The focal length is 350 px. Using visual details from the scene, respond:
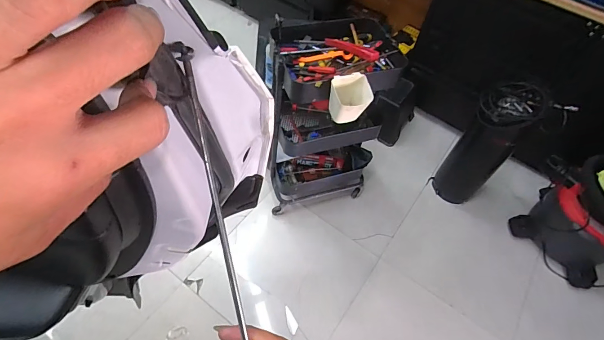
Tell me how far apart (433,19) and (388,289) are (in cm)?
141.6

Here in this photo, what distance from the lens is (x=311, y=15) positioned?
219.9 cm

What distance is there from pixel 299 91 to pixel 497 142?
36.21 inches

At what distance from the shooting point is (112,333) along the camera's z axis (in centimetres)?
135.1

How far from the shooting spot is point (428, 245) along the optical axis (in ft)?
5.44

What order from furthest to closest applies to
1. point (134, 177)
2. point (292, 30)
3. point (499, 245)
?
point (499, 245), point (292, 30), point (134, 177)

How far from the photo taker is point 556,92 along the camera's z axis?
158.7 centimetres

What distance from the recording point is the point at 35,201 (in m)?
0.11

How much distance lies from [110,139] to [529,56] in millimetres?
1962

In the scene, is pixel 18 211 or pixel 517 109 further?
pixel 517 109

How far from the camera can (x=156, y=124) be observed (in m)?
0.14

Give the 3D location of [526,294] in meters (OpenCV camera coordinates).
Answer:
(0.990, 0.550, 1.558)

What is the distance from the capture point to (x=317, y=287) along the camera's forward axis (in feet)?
4.92

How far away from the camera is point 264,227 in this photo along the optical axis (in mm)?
1637

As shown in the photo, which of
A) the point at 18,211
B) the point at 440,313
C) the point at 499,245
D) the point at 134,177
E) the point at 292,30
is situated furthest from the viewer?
the point at 499,245

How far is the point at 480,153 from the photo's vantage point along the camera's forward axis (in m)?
1.55

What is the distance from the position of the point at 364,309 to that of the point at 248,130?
1307mm

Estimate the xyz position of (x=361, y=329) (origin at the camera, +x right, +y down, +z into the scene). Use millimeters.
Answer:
(237, 635, 1404)

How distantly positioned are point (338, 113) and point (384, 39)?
0.36 metres

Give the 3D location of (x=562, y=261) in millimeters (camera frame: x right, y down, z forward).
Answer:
(1158, 404, 1568)

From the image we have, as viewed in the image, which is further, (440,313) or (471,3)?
(471,3)

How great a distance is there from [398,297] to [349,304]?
0.715 ft

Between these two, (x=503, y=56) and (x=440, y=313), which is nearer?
(x=440, y=313)
